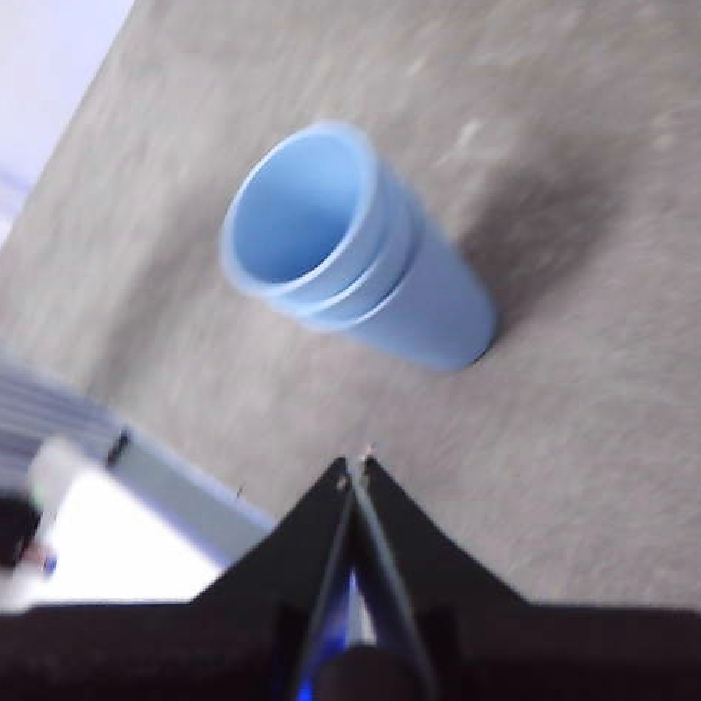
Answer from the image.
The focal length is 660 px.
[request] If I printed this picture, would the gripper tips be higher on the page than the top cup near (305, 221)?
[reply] no
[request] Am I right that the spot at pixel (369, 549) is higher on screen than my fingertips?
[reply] no
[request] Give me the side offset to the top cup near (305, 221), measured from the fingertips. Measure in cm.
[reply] 2.4 to the left
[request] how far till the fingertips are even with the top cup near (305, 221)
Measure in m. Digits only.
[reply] 0.219
